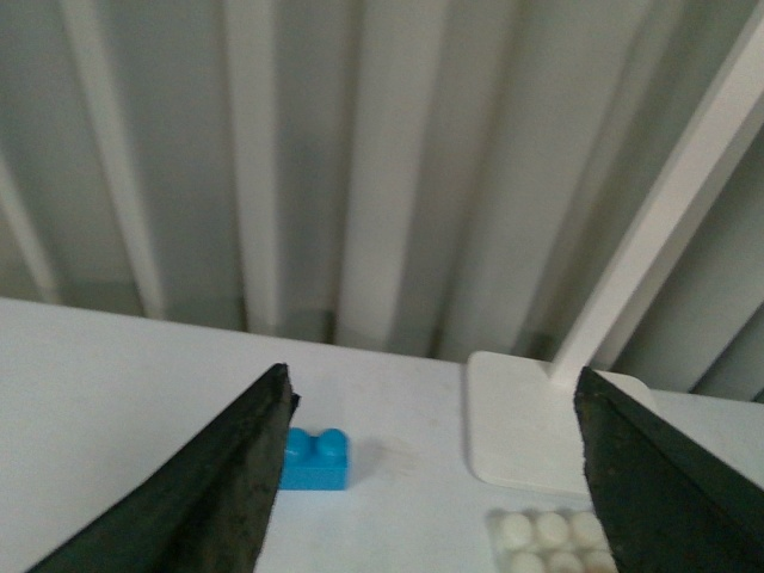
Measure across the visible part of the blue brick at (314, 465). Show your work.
Physical span ≈ 4.9 cm
Endpoints: (314, 437), (314, 490)
Span in the image = 490 − 437 = 53 px
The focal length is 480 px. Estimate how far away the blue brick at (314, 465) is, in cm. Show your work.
Depth = focal length × physical span ÷ span in the image = 480 × 4.9 ÷ 53 = 44.4 cm
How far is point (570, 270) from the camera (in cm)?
58.1
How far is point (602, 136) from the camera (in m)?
0.473
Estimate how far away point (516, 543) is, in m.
0.401
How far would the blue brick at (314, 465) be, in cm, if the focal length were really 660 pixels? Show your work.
Depth = focal length × physical span ÷ span in the image = 660 × 4.9 ÷ 53 = 61.0 cm
